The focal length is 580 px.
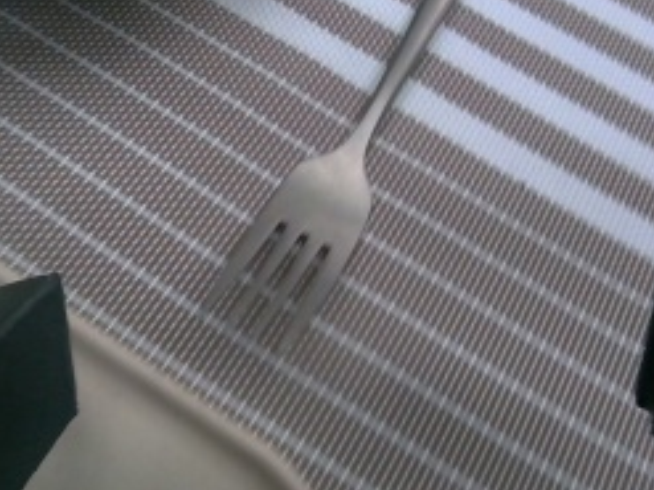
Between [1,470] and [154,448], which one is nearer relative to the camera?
[1,470]

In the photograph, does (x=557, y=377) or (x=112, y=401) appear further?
(x=557, y=377)

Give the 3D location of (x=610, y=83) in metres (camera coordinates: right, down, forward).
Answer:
(0.084, -0.048, 0.176)

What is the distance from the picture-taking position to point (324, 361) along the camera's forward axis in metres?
0.13

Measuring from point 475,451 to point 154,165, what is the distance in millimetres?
101

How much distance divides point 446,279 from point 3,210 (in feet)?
0.35

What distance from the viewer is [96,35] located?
5.94 inches

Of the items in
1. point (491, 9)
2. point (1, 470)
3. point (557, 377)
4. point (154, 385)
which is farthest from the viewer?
point (491, 9)

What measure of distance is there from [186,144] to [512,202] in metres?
0.09

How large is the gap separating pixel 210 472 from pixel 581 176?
0.12m

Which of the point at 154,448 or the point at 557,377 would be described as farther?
the point at 557,377

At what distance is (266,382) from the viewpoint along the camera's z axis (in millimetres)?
127

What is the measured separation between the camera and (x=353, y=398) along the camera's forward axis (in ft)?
0.42

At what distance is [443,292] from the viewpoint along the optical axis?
0.14 m

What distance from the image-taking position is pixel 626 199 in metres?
0.16

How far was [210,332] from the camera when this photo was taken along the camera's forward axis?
0.421 feet

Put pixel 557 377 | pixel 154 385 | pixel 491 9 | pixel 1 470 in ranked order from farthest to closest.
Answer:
pixel 491 9, pixel 557 377, pixel 154 385, pixel 1 470

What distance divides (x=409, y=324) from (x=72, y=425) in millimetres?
77

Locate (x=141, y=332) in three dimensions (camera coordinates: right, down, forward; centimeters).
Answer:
(-4.1, 1.9, 12.5)

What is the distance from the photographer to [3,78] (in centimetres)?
14.2

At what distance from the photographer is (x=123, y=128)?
142 millimetres

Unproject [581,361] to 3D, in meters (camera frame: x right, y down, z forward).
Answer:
(0.062, 0.028, 0.142)

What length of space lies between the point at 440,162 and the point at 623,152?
0.06m
